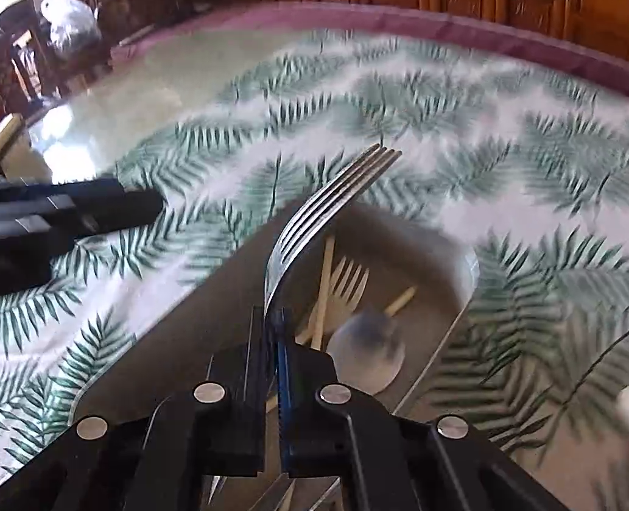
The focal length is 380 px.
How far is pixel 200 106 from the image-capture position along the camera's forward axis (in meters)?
0.453

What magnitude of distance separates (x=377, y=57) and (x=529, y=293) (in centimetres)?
41.0

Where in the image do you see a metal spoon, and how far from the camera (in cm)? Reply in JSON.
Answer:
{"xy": [366, 349], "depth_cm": 20.3}

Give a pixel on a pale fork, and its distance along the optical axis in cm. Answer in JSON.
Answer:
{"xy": [345, 279], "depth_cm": 24.2}

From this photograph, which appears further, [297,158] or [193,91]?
[193,91]

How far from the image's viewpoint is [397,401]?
0.193 meters

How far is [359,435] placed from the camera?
0.069 metres

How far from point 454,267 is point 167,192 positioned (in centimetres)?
27.2

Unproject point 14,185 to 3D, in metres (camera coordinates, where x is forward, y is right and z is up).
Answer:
(0.128, -0.136, 0.030)

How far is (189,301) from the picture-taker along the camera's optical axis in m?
0.192

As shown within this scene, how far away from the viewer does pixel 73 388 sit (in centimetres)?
21.4

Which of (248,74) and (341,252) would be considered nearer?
(341,252)

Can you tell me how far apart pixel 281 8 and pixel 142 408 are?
1.406 m

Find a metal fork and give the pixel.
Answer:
(322, 211)

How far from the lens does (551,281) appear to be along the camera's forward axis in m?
0.226

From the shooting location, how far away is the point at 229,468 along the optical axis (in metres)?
0.069

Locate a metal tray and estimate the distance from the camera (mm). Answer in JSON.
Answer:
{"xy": [464, 267], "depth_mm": 185}

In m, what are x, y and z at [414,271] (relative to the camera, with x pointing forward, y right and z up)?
(0.226, 0.062, -0.010)

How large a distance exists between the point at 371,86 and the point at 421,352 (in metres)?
0.338

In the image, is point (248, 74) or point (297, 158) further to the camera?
point (248, 74)

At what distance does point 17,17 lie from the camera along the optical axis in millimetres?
685
